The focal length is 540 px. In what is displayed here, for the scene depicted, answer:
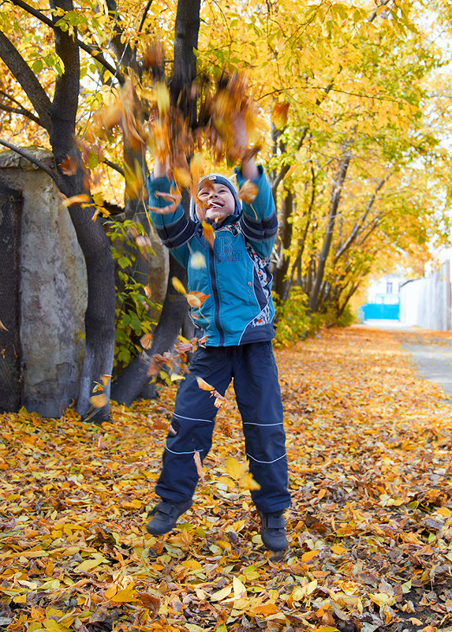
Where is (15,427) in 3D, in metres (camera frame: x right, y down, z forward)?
(-1.57, 0.83, 4.01)

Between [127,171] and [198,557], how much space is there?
180 cm

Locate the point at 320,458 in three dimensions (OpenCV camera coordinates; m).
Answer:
(0.71, 1.07, 4.04)

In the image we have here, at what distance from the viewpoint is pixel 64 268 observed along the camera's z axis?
4.45m

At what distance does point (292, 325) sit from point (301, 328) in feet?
3.30

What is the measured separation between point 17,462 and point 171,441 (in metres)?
1.51

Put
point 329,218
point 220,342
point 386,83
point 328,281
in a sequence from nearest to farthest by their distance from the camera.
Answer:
point 220,342, point 386,83, point 329,218, point 328,281

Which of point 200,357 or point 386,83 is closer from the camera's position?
point 200,357

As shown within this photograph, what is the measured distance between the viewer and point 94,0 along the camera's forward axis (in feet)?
13.3

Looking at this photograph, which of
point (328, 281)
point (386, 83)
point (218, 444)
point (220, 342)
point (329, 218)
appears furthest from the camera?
point (328, 281)

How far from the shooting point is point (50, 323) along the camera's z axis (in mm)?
4336

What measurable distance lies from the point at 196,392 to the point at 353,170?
45.7 ft

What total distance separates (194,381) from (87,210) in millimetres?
2274

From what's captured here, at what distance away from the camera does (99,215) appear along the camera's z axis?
5.04 metres

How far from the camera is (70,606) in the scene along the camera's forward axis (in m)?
1.95

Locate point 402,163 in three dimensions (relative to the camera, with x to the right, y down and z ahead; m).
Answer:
(3.31, -2.85, 10.04)

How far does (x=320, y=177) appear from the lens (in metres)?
10.9

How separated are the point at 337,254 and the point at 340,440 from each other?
54.5 feet

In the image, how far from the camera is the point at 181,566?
7.54 feet

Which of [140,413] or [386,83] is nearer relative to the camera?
[140,413]

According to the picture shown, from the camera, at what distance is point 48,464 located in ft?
11.4

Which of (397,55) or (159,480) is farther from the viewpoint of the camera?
(397,55)

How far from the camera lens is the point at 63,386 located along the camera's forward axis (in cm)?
444
